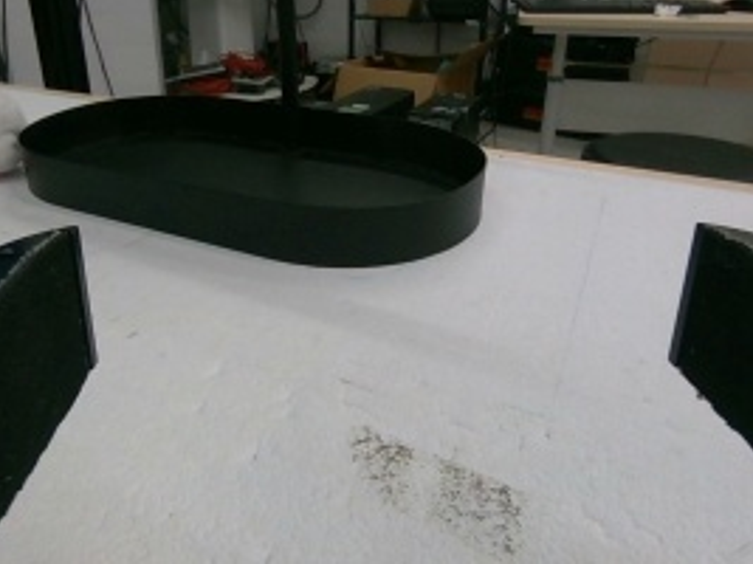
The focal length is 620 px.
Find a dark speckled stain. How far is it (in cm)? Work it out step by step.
Pixel: (432, 489)
Endpoints: (352, 458), (521, 530)
Span in pixels = √((521 − 352)² + (530 − 458)²) = 184 px
Real span ≈ 4.7 cm
Distance from the camera = focal length × real span ÷ span in pixels = 620 × 4.7 ÷ 184 = 15.8 cm
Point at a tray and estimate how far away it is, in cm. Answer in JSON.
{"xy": [193, 167], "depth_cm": 40.7}
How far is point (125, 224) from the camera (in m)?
0.328
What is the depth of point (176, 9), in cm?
302.5
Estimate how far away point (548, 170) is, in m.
0.400
